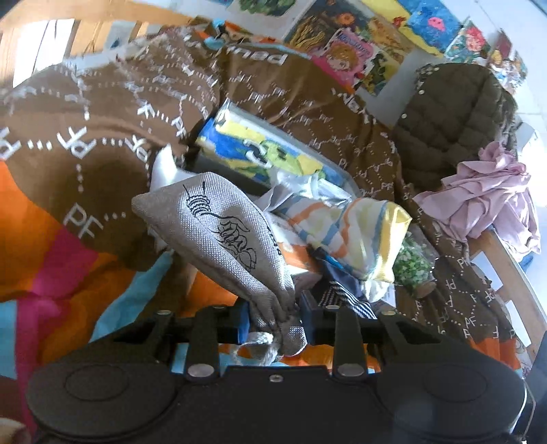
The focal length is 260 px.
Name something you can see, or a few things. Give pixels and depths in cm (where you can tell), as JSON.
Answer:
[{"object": "box", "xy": [259, 150], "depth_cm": 49.2}, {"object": "drawstring", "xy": [259, 345]}]

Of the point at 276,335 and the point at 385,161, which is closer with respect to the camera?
the point at 276,335

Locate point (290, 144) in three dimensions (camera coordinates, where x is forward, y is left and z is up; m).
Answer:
(0.563, -0.032, 0.209)

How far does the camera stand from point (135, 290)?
15.4 centimetres

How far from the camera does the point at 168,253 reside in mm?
188

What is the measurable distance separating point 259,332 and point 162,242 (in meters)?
0.122

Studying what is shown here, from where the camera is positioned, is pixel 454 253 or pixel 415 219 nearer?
pixel 454 253

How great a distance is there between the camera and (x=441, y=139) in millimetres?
783

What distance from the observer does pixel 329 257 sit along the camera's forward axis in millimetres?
274

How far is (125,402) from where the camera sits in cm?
4.2

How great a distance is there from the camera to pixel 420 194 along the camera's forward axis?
73.3 centimetres

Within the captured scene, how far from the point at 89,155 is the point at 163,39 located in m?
0.550

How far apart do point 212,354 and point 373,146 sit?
2.566ft

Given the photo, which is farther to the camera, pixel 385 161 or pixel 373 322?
pixel 385 161

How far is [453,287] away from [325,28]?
1149mm

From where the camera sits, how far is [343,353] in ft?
0.225

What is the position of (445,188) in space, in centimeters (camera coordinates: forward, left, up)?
(66.5, -53.0, 14.7)

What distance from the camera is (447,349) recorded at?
6.0cm
